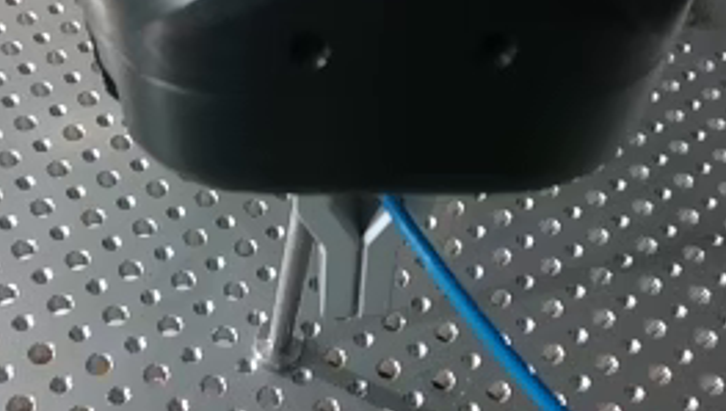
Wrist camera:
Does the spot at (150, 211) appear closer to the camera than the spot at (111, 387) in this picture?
no

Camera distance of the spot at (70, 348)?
28.2 cm

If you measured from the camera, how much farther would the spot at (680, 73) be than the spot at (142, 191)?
9.8 cm

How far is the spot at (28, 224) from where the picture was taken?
30.9 cm

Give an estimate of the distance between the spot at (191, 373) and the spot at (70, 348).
4.3 cm

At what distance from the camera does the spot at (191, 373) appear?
28.5 cm

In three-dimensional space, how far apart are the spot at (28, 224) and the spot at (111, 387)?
7.6 cm

